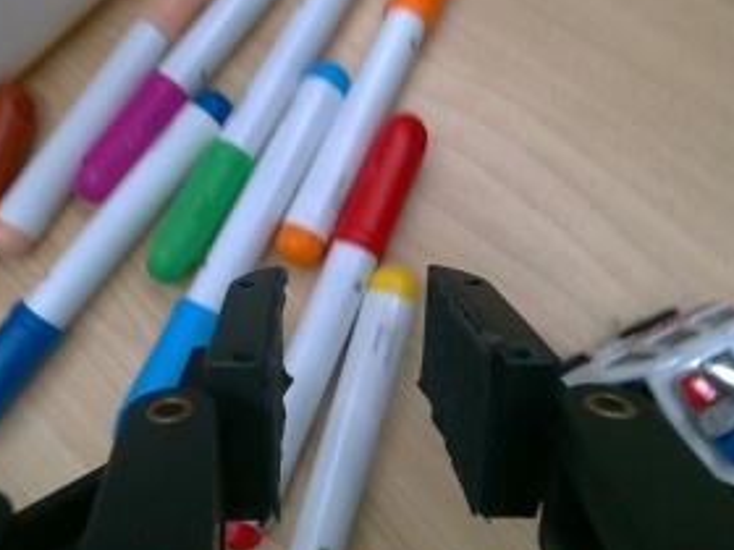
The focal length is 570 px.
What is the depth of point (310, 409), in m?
0.159
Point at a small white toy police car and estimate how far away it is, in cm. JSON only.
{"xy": [722, 391], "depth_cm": 12.4}
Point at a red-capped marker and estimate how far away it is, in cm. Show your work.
Pixel: (384, 187)
Opposite edges: (316, 291), (357, 308)
Span in the image = sqrt((357 - 316)^2 + (308 - 291)^2) = 44 px
Real span: about 1.3 cm
Depth = focal length * real span / span in the image = 570 * 1.3 / 44 = 16.8 cm
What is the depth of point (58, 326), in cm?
17.0
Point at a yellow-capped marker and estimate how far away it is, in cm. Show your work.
Pixel: (355, 417)
Opposite edges: (326, 422), (376, 438)
Span in the image = sqrt((376 - 326)^2 + (438 - 422)^2) = 52 px
Real span: about 1.4 cm
Depth = focal length * real span / span in the image = 570 * 1.4 / 52 = 15.3 cm
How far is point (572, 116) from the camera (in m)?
0.184
